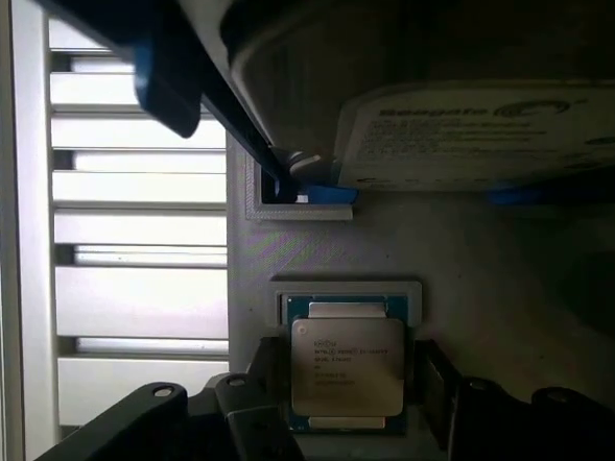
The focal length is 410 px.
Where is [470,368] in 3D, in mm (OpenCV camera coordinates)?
(66, 56, 163)

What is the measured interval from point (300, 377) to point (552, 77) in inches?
5.29

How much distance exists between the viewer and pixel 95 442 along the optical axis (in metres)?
0.077

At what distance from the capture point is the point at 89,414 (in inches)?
6.97

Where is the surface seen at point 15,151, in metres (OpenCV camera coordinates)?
(-0.125, -0.034, 0.175)

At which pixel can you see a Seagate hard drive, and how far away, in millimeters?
(491,137), 64 millimeters

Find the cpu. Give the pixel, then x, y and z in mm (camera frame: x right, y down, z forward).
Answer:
[348,363], at (15, 49, 151)

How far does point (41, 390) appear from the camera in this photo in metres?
0.178

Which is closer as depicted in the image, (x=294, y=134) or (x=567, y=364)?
(x=294, y=134)

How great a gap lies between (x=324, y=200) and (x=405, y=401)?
0.269 ft

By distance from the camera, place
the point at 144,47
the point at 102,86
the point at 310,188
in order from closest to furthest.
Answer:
1. the point at 144,47
2. the point at 310,188
3. the point at 102,86

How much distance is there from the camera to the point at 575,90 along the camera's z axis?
0.042 metres

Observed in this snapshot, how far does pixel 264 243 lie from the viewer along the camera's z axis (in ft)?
0.538

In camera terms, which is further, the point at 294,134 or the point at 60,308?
the point at 60,308

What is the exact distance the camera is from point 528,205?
0.156m

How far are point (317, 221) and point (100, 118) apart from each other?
10.1 centimetres

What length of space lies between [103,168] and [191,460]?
0.126 m

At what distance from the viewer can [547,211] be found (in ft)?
0.521

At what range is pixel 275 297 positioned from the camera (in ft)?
0.508
